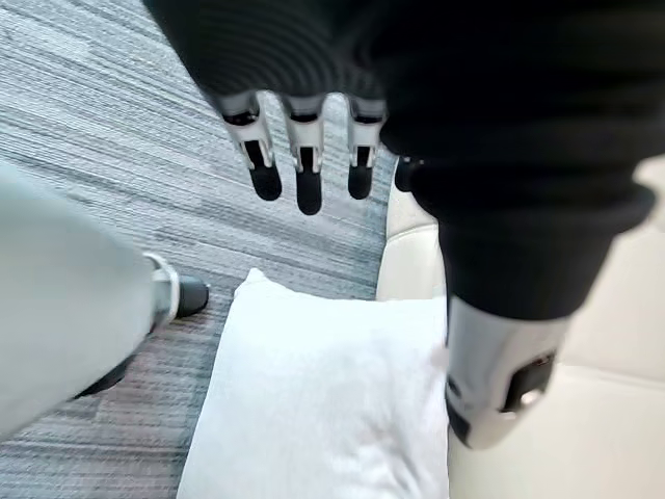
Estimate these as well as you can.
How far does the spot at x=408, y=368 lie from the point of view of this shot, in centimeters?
31.7
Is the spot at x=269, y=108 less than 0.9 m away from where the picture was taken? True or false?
True.
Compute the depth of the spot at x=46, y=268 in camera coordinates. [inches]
5.8
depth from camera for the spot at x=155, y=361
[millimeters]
465
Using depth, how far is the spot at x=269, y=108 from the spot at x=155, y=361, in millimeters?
515
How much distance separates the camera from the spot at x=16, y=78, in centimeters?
45.3
